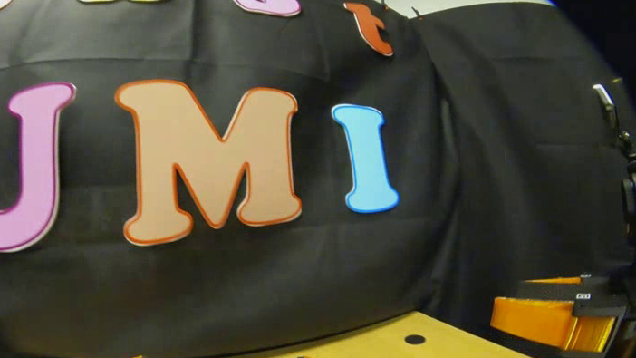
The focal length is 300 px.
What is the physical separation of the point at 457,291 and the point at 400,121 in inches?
25.16

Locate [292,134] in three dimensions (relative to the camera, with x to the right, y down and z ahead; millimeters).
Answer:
(-50, -106, 608)

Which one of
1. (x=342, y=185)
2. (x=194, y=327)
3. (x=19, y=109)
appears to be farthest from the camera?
(x=342, y=185)

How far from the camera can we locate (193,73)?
509 mm

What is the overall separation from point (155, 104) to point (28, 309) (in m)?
0.503

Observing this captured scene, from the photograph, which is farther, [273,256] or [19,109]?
[273,256]

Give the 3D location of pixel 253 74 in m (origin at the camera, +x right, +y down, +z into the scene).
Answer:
(-0.120, -0.258, 0.581)

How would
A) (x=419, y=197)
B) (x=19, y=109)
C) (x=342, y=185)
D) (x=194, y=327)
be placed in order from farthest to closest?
(x=419, y=197) > (x=342, y=185) > (x=194, y=327) > (x=19, y=109)

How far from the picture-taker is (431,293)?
86.8cm

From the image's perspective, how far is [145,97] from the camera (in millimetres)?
430

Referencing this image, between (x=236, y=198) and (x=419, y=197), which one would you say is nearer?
(x=236, y=198)

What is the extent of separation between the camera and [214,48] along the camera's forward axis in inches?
21.66

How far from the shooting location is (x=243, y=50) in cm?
58.7

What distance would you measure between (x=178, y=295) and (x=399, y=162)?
673 mm

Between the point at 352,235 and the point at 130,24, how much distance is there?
0.742m

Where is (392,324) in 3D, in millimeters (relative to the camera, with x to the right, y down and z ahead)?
(242, 440, 713)

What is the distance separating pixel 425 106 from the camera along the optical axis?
0.887m

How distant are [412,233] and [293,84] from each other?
545mm

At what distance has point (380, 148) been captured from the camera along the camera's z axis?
29.64 inches

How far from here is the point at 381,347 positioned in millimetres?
575

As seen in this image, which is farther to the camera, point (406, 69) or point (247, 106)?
point (406, 69)

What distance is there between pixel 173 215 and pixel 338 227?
1.212 ft

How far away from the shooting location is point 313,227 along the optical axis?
627mm
